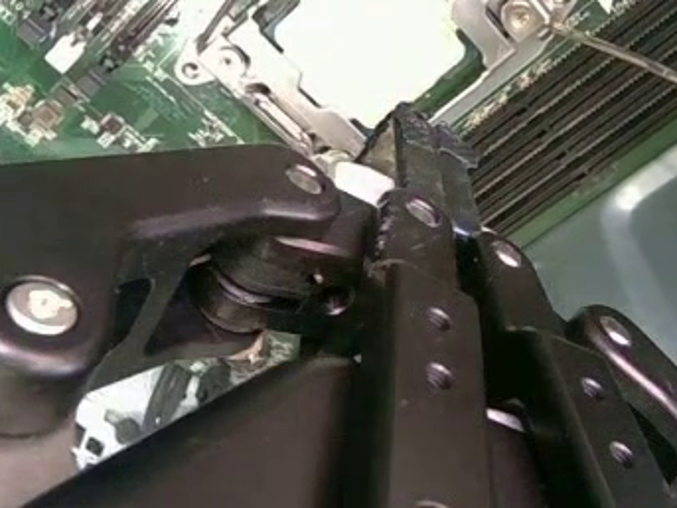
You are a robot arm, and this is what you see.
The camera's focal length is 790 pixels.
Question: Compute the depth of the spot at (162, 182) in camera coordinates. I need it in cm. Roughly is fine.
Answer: 9 cm

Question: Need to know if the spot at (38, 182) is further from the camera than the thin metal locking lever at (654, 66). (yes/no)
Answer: no

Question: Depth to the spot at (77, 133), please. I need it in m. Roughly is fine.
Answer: 0.25 m

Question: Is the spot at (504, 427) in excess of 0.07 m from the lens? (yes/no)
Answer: yes

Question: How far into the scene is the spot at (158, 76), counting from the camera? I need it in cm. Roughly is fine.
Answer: 23 cm

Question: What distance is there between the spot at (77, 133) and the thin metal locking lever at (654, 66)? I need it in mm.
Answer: 175 mm

